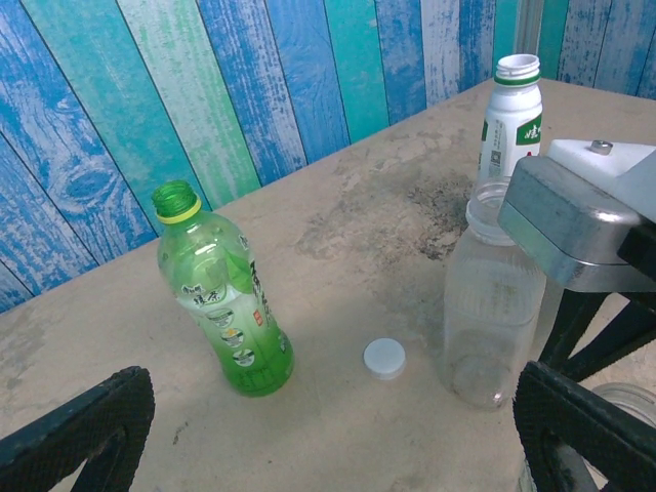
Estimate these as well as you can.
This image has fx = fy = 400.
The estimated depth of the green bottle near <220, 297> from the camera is 11in.
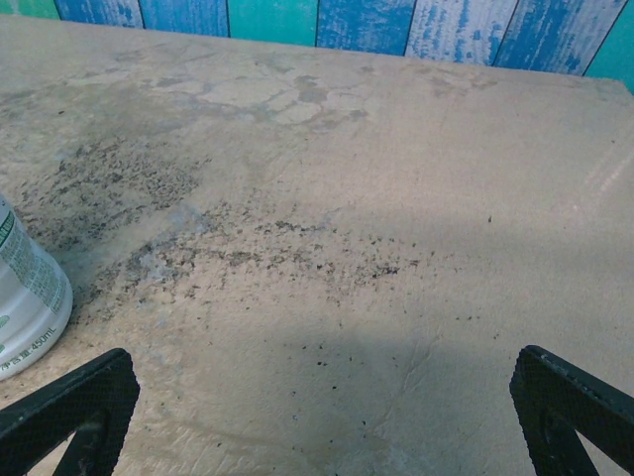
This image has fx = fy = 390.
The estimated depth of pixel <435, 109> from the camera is 13in.
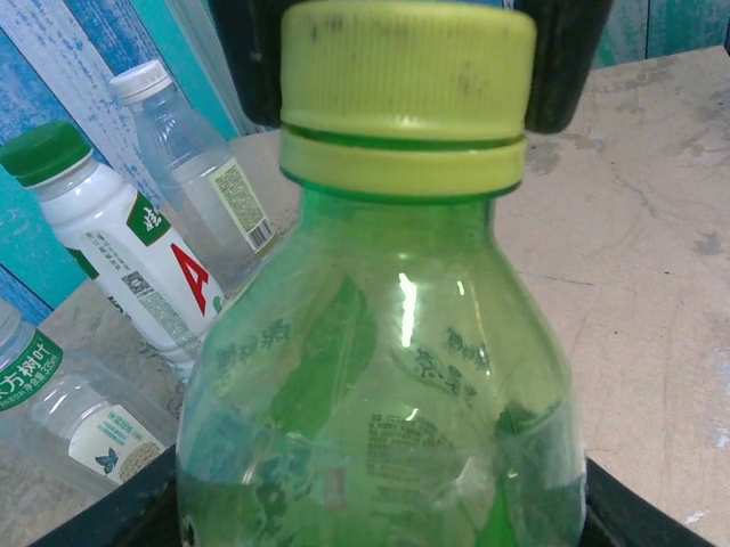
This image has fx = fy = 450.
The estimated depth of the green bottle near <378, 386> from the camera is 2in.
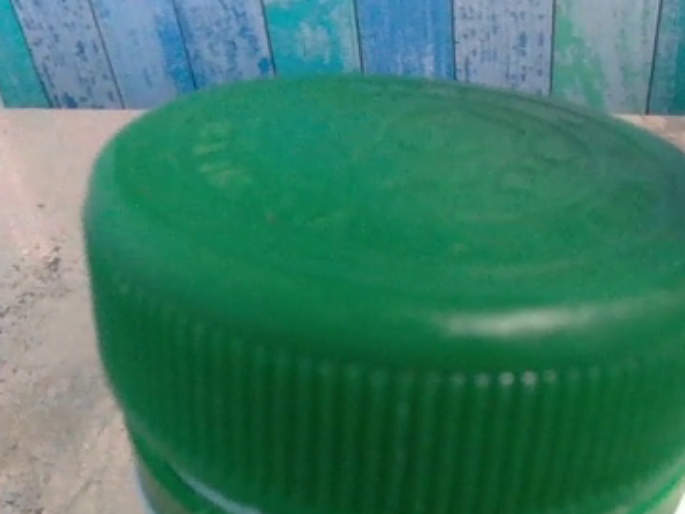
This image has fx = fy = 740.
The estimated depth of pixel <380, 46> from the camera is 25in.
